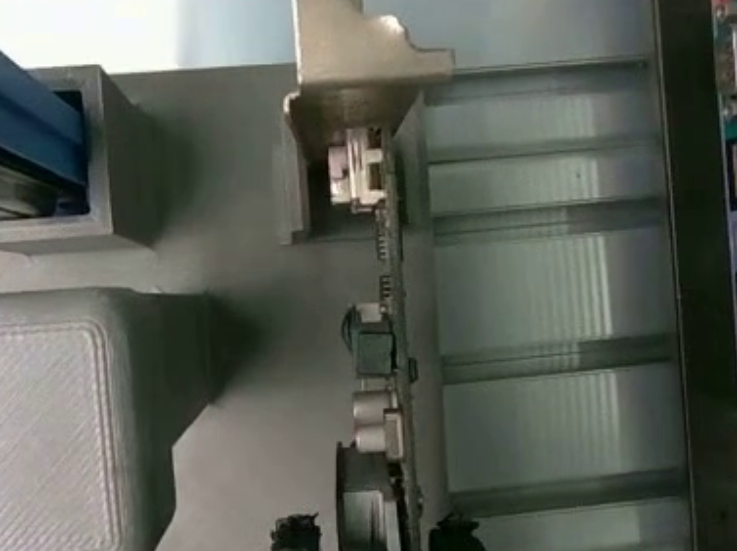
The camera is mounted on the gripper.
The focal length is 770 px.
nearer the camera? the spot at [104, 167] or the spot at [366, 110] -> The spot at [366, 110]
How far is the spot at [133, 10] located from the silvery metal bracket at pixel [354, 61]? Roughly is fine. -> Approx. 15 cm
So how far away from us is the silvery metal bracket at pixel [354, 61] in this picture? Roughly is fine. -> Approx. 10 cm
